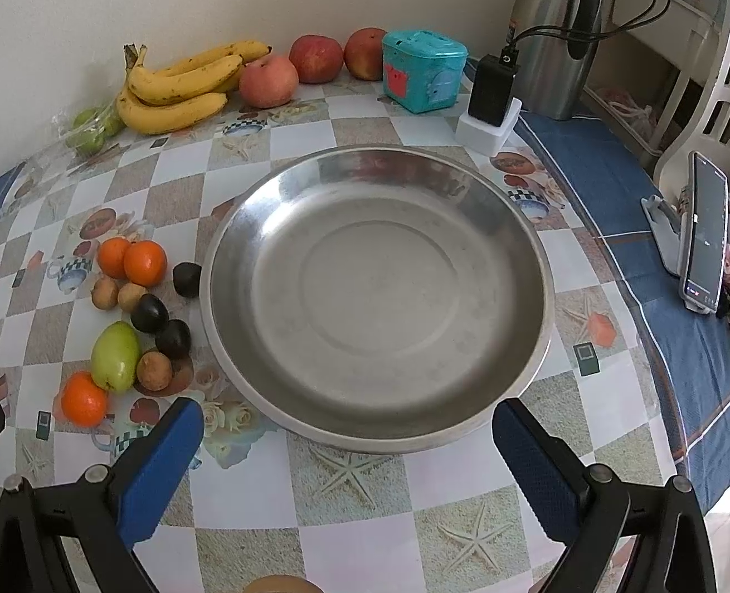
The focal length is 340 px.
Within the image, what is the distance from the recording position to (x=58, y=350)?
0.203 meters

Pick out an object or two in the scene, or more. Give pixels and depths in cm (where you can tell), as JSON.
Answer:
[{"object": "charger", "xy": [492, 97], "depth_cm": 27.2}, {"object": "stand", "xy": [665, 240]}, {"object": "steel kettle", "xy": [544, 73], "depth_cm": 33.6}, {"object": "teal box", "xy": [422, 71], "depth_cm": 29.9}, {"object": "big empty steel plate", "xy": [380, 422], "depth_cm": 18.3}, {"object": "green pear-like fruit", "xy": [116, 349], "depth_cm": 17.6}]

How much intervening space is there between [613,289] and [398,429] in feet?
0.734

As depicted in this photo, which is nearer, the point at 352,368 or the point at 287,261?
the point at 352,368

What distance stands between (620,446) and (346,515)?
0.196 m

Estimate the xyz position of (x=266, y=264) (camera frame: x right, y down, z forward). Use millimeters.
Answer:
(-71, -24, 242)

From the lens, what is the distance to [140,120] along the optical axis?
0.320 meters

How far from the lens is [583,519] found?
0.052 m

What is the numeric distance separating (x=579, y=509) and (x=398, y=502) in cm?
13.6

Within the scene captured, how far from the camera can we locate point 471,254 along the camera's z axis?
0.251 meters

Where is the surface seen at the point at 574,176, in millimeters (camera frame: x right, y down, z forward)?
(232, -132, 310)

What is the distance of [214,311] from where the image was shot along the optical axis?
192 millimetres

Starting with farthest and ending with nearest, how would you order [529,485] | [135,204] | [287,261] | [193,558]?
[135,204]
[287,261]
[193,558]
[529,485]

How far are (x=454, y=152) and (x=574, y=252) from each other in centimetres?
15.3

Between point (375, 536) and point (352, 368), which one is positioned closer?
point (375, 536)

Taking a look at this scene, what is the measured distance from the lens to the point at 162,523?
15.0cm

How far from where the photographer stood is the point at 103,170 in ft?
1.019

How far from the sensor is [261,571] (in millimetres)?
142
